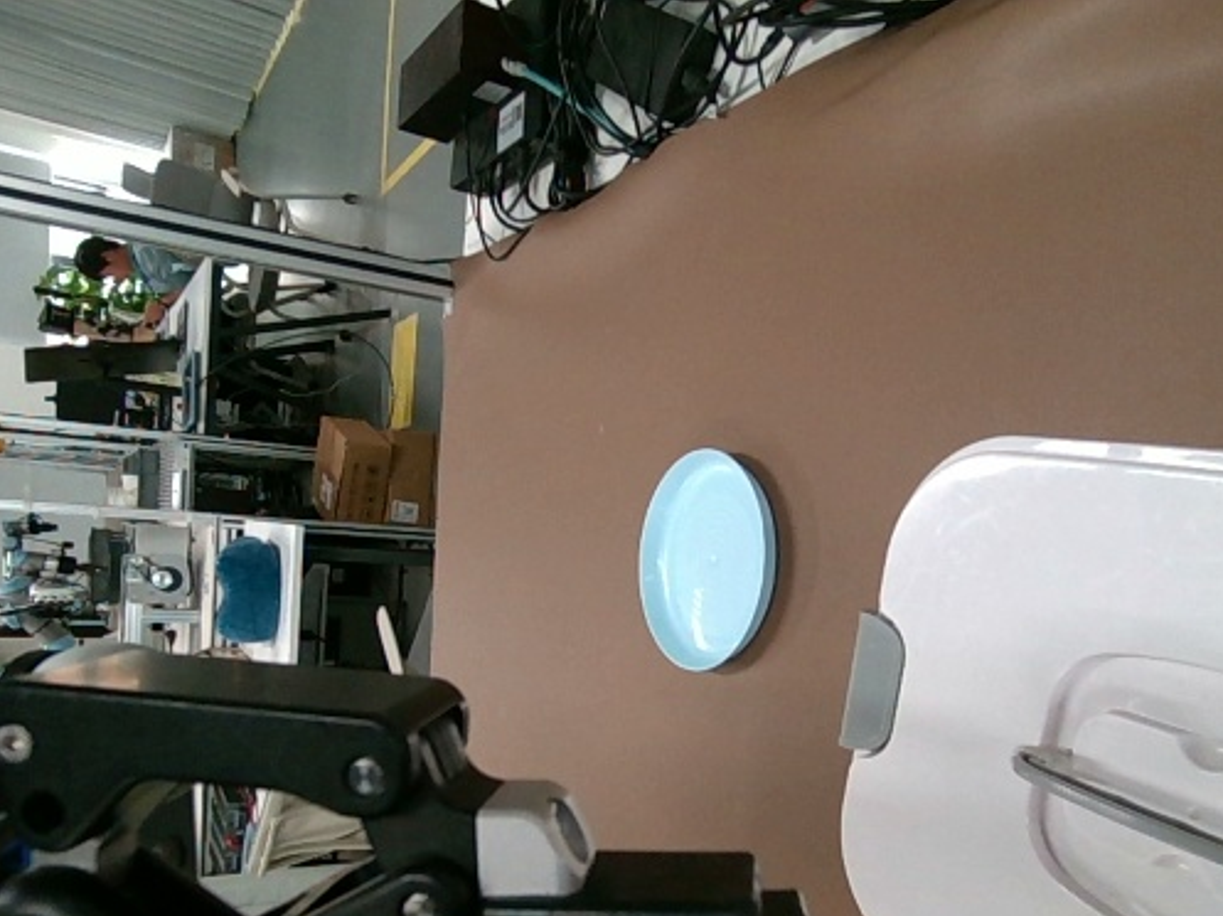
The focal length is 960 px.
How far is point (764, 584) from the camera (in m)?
0.728
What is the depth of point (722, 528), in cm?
77.3
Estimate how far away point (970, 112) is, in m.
0.600
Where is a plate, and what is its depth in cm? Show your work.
Location: (707, 550)
Edge pixels: (708, 449), (708, 668)
Size in pixels = 668 − 449 = 219 px
Physical size ≈ 18.0 cm
Distance from the camera = focal length × physical size ÷ size in pixels = 960 × 18.0 ÷ 219 = 78.9 cm
